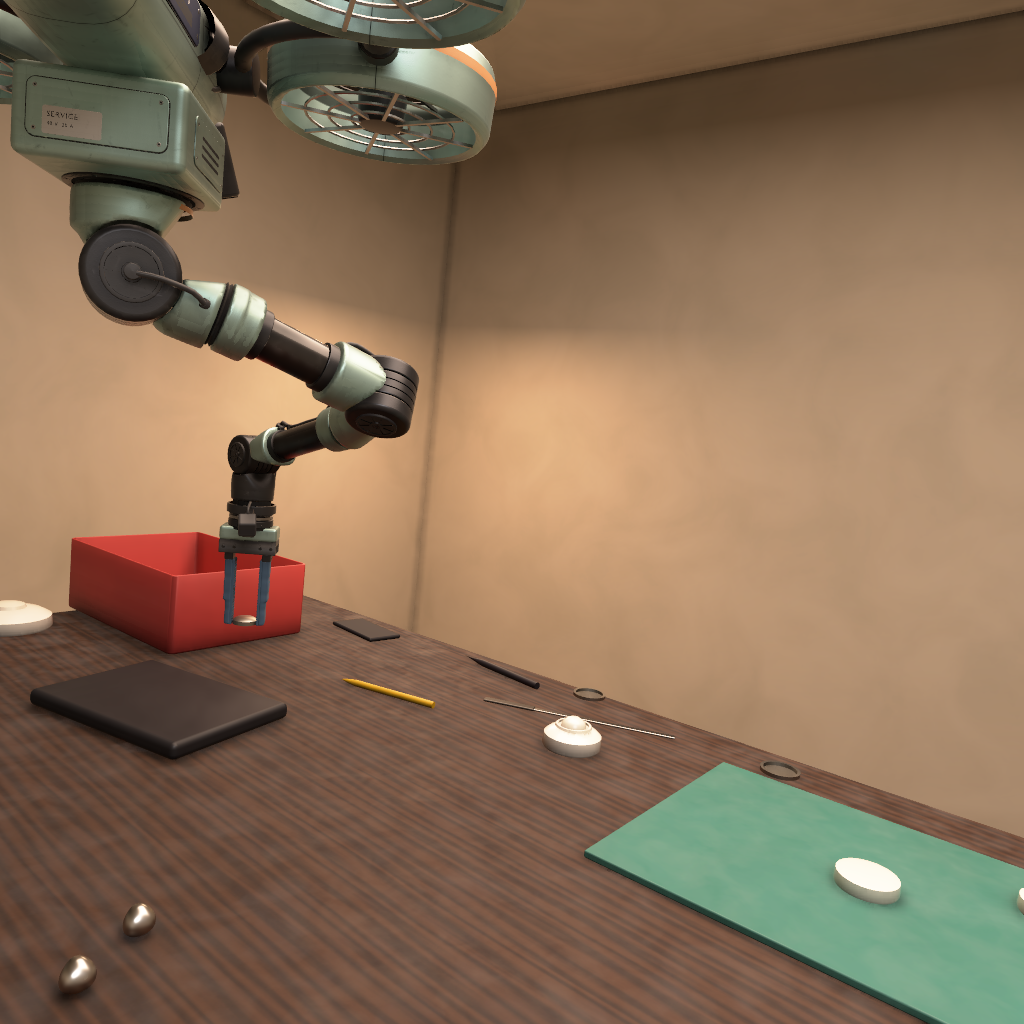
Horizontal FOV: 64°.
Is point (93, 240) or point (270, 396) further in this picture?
point (270, 396)

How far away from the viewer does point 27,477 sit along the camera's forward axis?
257.4 cm

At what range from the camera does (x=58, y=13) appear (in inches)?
24.89

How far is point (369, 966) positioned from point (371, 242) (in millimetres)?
3276

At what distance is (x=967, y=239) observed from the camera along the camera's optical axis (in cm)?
254.0

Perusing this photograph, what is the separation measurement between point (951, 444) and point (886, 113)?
3.617 feet

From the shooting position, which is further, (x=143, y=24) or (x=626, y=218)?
(x=626, y=218)

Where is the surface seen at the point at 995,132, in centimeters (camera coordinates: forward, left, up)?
(248.7, -146.5, 115.0)

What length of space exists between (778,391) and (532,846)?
2.399m

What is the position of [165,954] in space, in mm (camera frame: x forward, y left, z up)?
(622, 263, -336)

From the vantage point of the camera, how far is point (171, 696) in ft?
3.543

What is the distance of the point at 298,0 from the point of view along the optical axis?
0.673 m

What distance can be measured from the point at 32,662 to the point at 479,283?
9.482ft

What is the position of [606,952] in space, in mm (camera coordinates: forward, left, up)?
(680, -78, -365)

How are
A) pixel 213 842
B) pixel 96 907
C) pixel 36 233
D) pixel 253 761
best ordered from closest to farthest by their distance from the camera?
pixel 96 907
pixel 213 842
pixel 253 761
pixel 36 233

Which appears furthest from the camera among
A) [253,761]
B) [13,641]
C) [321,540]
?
[321,540]

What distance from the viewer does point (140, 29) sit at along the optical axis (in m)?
0.677

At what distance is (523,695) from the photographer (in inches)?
51.07

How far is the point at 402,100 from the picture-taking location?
2.763ft

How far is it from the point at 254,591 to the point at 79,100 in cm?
85.5

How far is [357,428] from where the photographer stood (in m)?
1.009

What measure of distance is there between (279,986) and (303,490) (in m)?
2.935

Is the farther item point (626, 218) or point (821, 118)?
point (626, 218)
